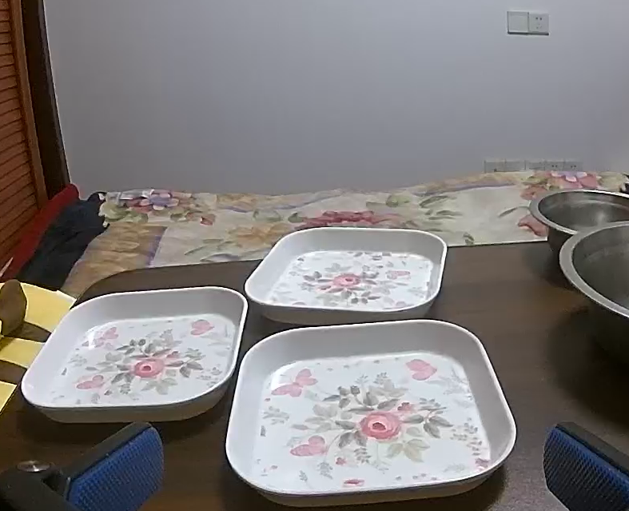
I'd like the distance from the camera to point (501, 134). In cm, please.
That's 220.3 cm.

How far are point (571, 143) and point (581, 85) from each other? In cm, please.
Around 24.0 cm.

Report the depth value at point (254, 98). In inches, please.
86.2 in.

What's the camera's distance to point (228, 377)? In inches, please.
I'd say 13.3 in.

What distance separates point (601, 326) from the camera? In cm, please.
Around 32.6 cm.

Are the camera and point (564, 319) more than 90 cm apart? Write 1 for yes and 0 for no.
0

